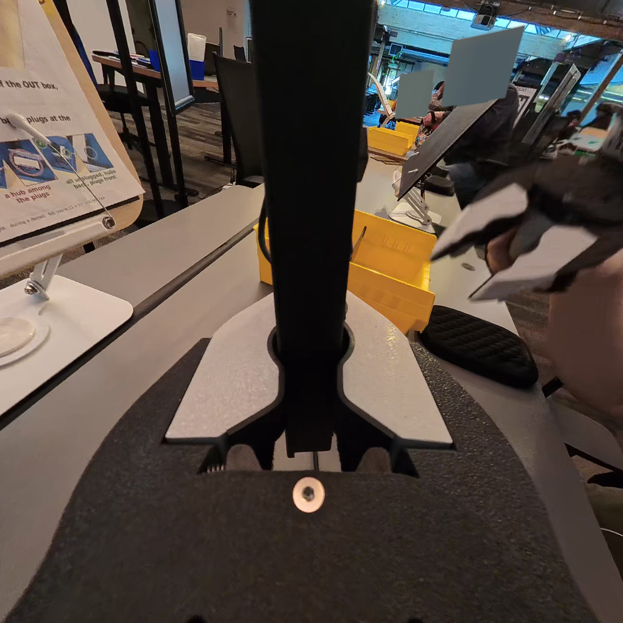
the long black USB hub at (x=310, y=168) camera distance = 55mm
the yellow bin at (x=391, y=262) depth from viewpoint = 551mm
how much farther the white stand at (x=84, y=308) is than the surface at (x=306, y=301) = 274mm
